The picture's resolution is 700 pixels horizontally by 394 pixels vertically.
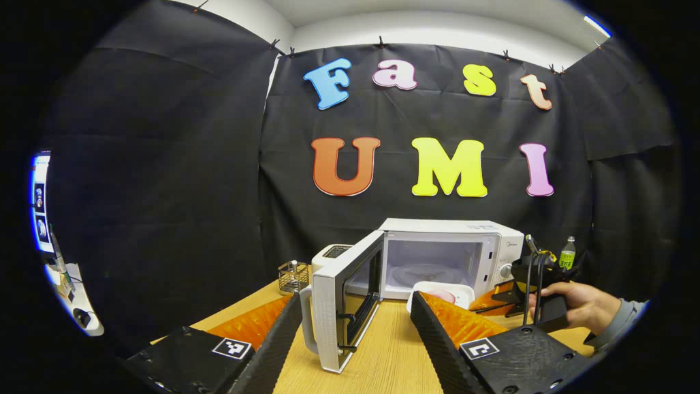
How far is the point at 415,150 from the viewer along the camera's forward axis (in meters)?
0.885

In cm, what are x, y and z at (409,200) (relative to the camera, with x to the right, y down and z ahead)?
(24.5, 1.7, 87.2)

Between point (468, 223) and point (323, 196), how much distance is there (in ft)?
1.947

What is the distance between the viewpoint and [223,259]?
2.595ft

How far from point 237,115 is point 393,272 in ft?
3.197

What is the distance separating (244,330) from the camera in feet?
0.276

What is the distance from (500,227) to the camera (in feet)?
1.650

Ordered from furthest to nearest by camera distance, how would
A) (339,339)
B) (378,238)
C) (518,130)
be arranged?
(518,130), (378,238), (339,339)

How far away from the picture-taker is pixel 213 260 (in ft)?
2.461

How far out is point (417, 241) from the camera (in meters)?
0.545

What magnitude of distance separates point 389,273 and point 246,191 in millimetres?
716

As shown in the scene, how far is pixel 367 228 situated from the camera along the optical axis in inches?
35.33

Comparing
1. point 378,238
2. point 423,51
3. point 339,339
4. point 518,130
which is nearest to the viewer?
point 339,339

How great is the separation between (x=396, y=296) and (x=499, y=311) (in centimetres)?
29.1

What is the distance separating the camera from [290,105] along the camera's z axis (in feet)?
3.248

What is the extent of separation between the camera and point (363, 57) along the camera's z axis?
3.133ft

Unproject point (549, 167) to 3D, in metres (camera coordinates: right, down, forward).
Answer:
(0.932, -0.171, 0.692)

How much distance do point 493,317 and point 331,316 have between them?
42.1cm

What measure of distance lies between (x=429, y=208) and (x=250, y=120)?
92.7cm

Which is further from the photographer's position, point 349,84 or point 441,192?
point 349,84

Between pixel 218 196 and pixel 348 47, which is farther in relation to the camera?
pixel 348 47

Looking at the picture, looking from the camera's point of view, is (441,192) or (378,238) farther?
(441,192)

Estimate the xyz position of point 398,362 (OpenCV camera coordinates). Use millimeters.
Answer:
(77, 323, 265)
